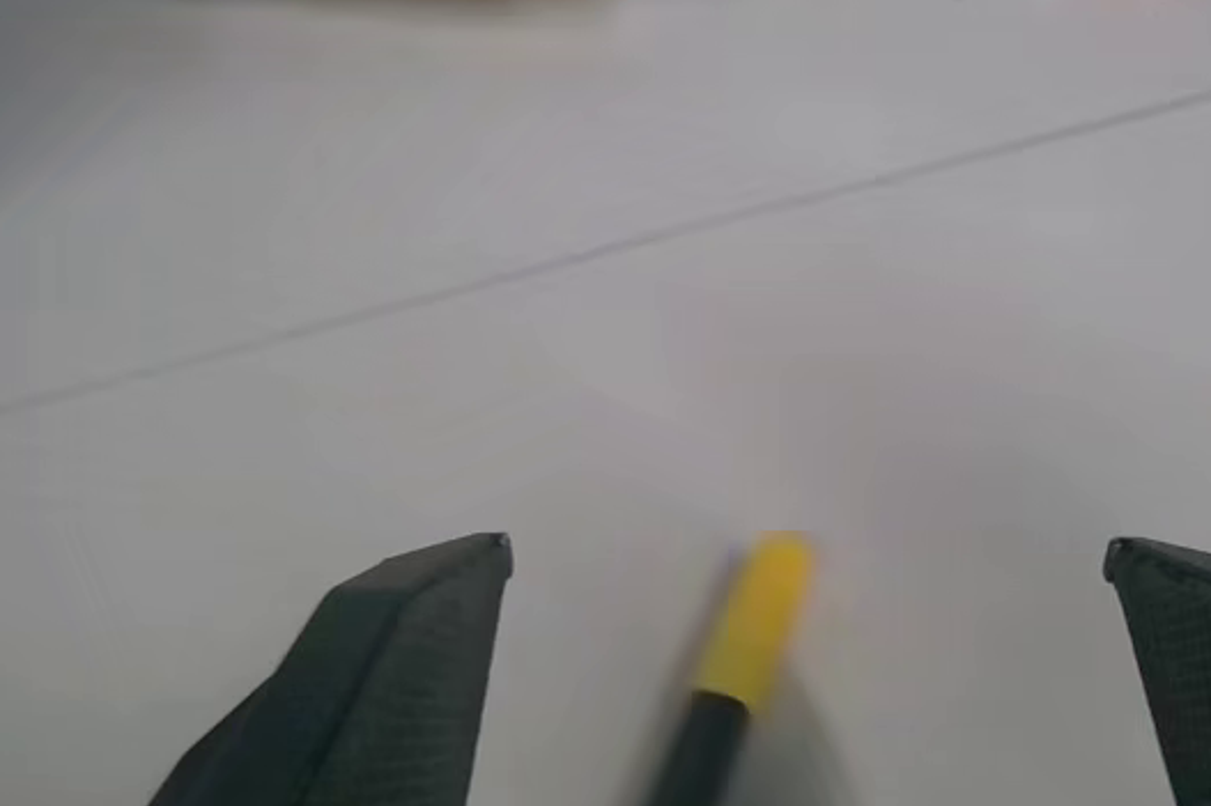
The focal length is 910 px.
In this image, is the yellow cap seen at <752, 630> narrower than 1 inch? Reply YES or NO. YES.
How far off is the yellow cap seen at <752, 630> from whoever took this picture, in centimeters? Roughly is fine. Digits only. 16
